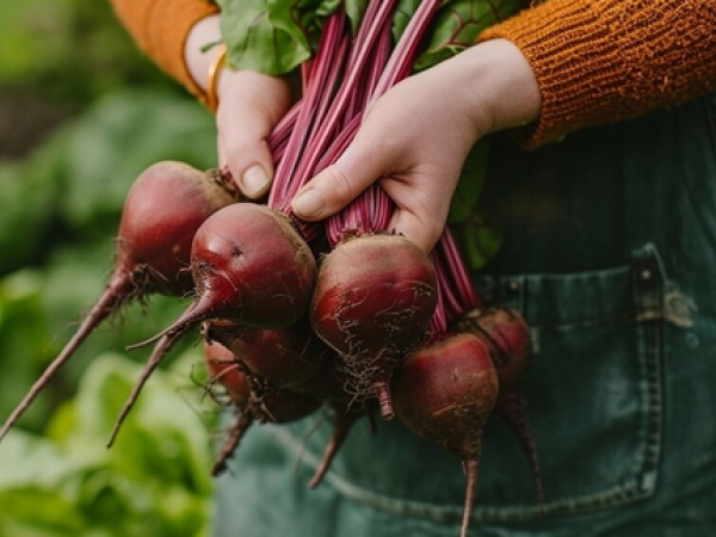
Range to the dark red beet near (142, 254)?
The z-distance from the camera to the dark red beet near (142, 254) is 40.5 inches.
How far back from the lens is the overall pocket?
From the lens, the overall pocket is about 42.6 inches away.
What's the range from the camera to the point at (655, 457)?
Looking through the camera, the point at (655, 457) is about 42.0 inches away.
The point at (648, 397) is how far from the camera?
The depth of the point at (648, 397) is 42.1 inches.
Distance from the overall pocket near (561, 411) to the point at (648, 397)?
The real-world distance between the point at (648, 397) and the overall pocket near (561, 411) is approximately 2.0 inches.
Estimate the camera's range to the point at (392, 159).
Seen from the camera, the point at (392, 159) lies at a depth of 37.9 inches.
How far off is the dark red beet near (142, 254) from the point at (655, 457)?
The dark red beet near (142, 254) lies at a distance from the point at (655, 457) of about 12.7 inches.
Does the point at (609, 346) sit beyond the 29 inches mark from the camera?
yep
